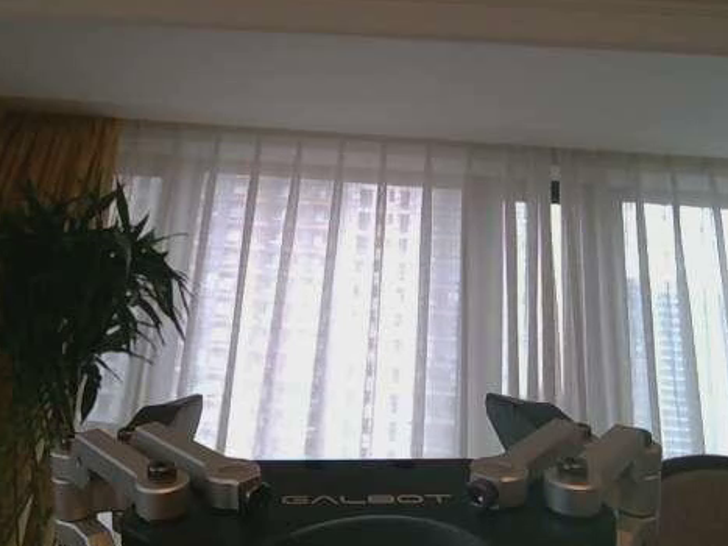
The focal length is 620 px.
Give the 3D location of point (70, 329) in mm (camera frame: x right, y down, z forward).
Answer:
(-839, 163, 1698)

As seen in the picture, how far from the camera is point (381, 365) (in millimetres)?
2467

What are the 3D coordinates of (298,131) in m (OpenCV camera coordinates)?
(-0.294, -0.630, 2.720)

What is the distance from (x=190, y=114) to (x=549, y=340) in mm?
1717

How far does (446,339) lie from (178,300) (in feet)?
3.632

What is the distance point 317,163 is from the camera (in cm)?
270.3

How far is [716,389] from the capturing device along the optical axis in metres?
2.521

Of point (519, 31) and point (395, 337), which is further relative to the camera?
point (395, 337)

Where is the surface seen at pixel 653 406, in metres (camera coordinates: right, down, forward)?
(1.128, 0.521, 2.496)

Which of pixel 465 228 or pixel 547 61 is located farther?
pixel 465 228

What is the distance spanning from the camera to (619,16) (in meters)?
1.909

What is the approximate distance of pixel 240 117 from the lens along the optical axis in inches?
96.98

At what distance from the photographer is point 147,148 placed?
2688mm

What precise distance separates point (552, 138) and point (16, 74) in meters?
2.080

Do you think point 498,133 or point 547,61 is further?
point 498,133

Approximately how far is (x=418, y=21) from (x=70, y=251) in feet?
4.046

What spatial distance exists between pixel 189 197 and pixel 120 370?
2.602 feet

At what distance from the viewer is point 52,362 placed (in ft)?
5.556

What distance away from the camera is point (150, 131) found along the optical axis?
2674 millimetres

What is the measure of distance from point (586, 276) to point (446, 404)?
0.808 meters

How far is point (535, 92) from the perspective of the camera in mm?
2167
